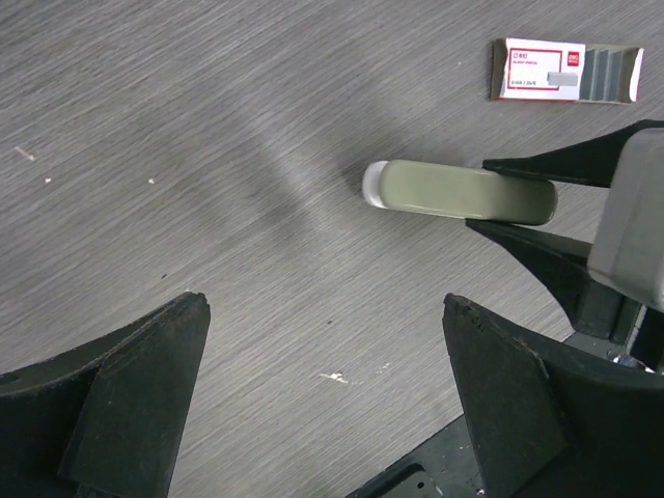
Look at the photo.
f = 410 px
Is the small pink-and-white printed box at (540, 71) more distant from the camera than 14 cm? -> yes
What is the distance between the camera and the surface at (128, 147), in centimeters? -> 23.9 cm
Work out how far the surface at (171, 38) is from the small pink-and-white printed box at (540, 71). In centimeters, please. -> 24.3 cm
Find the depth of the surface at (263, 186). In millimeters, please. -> 263 mm
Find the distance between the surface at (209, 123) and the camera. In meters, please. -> 0.248 m
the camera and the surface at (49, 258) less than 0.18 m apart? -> no
